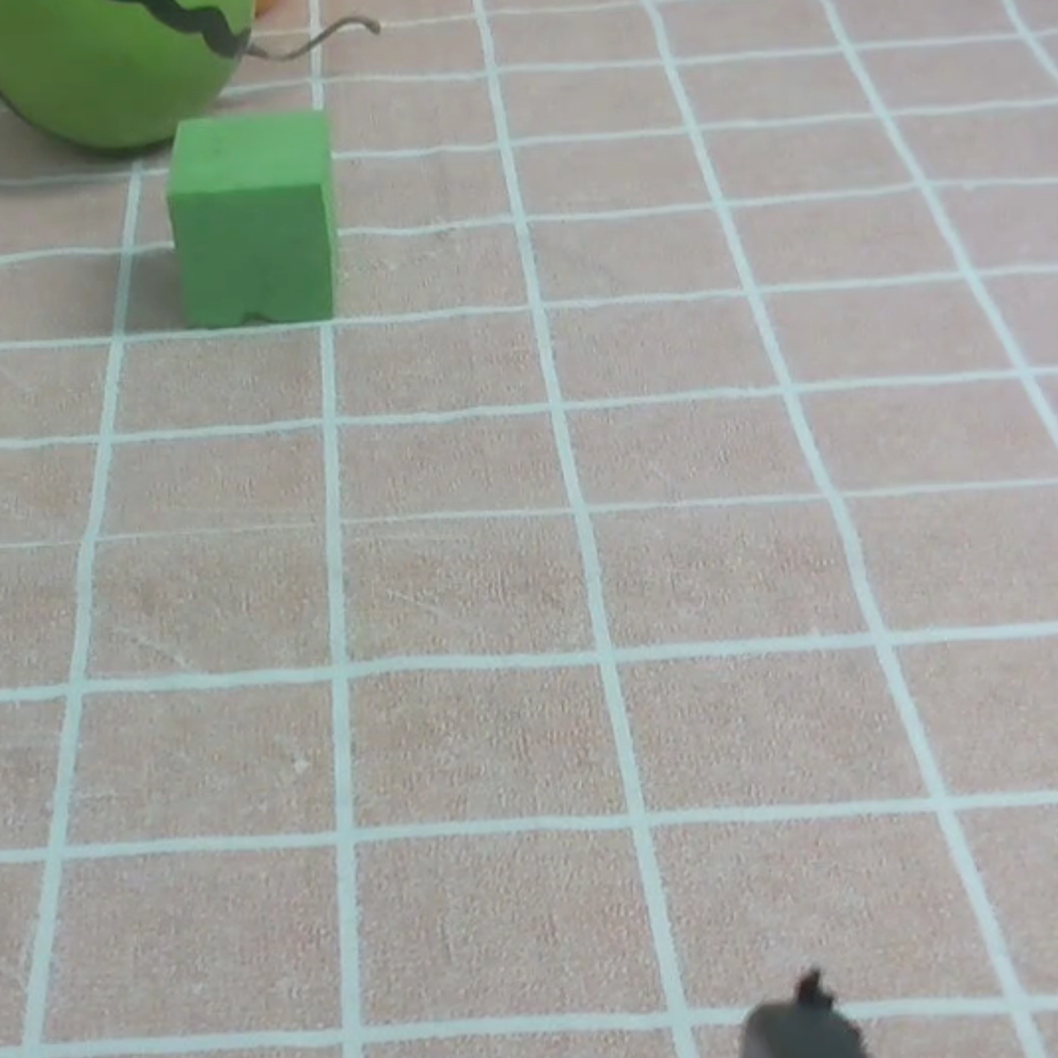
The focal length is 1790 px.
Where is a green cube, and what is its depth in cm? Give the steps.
Location: (252, 186)
Edge pixels: (245, 117), (260, 318)
Size in pixels = √((260 − 245)² + (318 − 117)²) = 202 px
Real size ≈ 4.5 cm
Depth = focal length × real size ÷ size in pixels = 1790 × 4.5 ÷ 202 = 39.9 cm
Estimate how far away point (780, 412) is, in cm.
38.3
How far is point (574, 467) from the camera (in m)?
0.373
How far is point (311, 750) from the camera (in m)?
0.319
